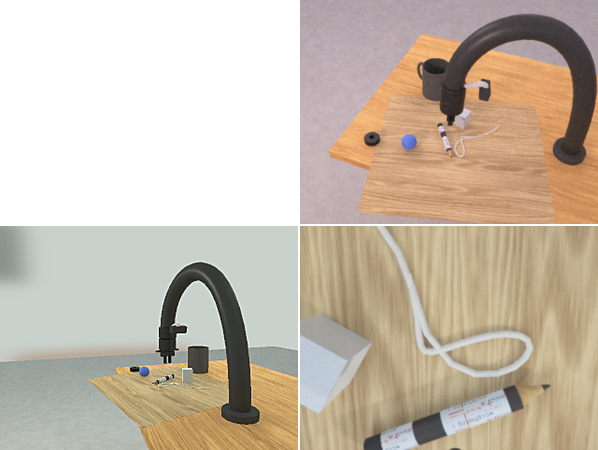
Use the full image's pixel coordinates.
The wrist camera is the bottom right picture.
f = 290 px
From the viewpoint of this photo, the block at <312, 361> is 14.5 cm away.
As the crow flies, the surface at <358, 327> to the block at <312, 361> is 5.0 cm.
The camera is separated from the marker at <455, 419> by 18.6 cm.
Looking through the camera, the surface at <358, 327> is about 19.1 cm away.
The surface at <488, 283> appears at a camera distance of 18.7 cm.
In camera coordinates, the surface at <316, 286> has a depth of 18.7 cm.
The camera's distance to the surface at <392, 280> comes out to 18.7 cm.
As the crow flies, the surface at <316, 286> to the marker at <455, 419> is 12.3 cm.
